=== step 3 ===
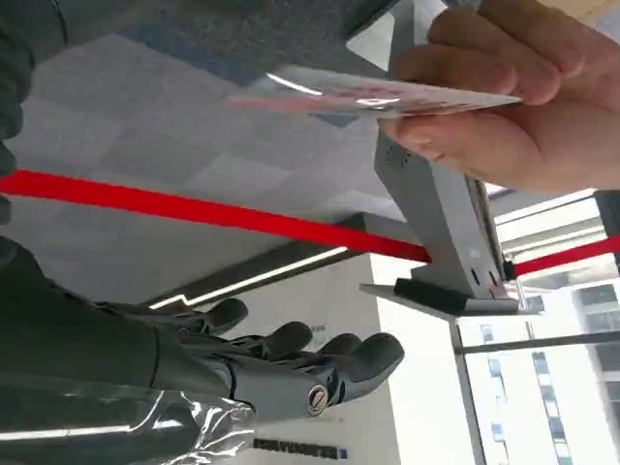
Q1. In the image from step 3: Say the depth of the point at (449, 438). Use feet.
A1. 10.5

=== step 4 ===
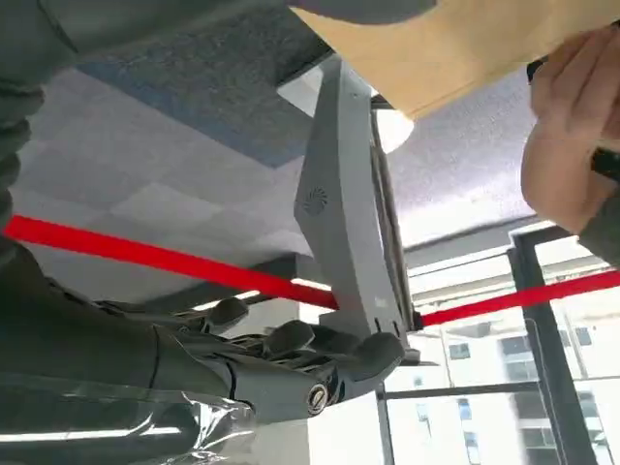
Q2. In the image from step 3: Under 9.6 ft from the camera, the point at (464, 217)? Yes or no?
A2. yes

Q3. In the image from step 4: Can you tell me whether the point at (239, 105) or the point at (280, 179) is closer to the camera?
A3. point at (239, 105)

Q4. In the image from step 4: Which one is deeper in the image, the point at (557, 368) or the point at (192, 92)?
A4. point at (557, 368)

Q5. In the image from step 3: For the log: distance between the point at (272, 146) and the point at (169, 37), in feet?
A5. 2.9

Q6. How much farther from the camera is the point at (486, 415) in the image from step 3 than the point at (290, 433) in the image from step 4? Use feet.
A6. 2.0

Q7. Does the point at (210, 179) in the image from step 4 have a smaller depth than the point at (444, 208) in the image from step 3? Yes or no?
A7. no

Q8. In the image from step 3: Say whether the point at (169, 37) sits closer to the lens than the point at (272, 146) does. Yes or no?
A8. yes

